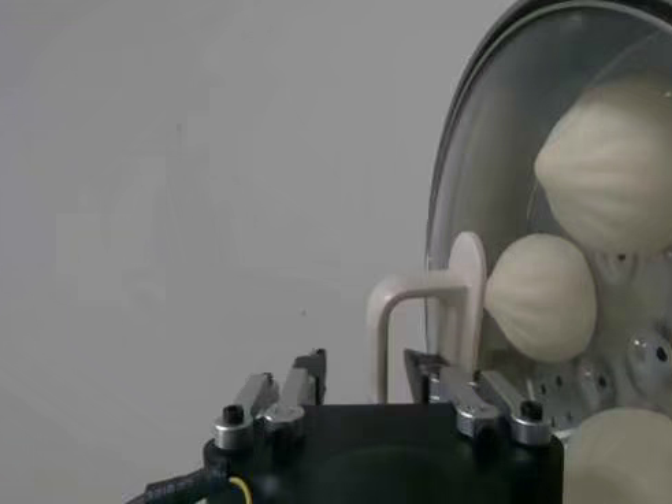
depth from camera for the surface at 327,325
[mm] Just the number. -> 563
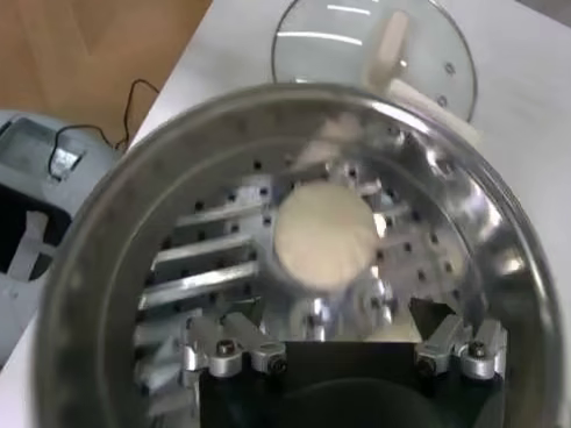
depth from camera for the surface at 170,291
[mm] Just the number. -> 278
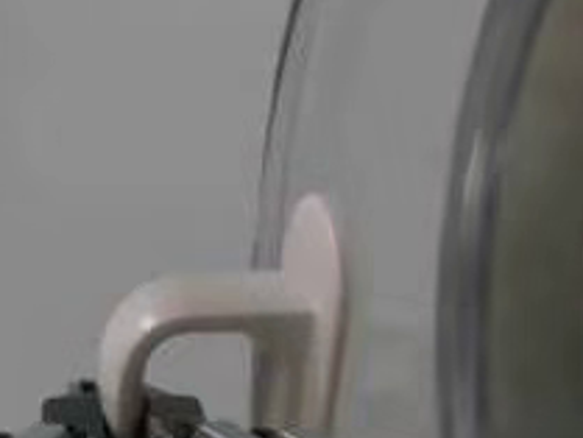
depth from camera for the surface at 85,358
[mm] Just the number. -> 556
